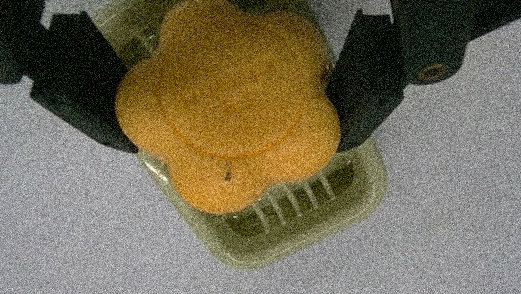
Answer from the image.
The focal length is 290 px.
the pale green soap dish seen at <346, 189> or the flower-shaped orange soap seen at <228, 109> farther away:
The pale green soap dish
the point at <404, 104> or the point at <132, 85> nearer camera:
The point at <132, 85>
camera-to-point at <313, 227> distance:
5.0 in
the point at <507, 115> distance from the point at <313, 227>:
4.5 in
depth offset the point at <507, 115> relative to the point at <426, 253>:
-1.0 in
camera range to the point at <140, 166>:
5.9 in
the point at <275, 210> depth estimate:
5.5 in
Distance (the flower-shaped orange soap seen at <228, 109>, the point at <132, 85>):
1.0 in
